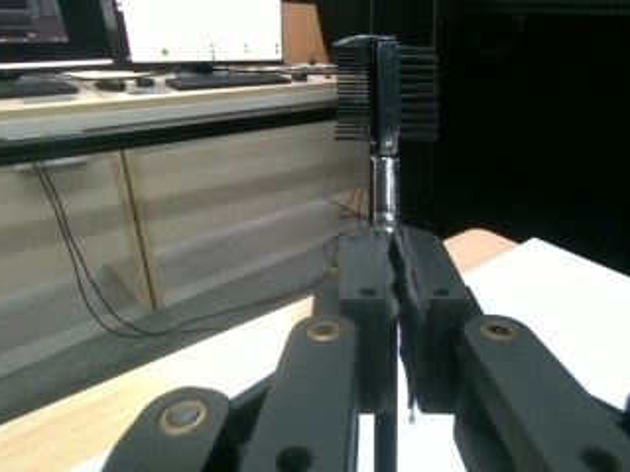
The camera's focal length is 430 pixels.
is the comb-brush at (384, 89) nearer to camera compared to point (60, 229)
Yes

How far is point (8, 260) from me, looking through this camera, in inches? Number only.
47.6

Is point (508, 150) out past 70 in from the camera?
No

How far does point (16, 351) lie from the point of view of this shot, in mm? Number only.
1382

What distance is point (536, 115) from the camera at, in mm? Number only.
1187

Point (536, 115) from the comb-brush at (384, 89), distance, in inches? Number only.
50.5

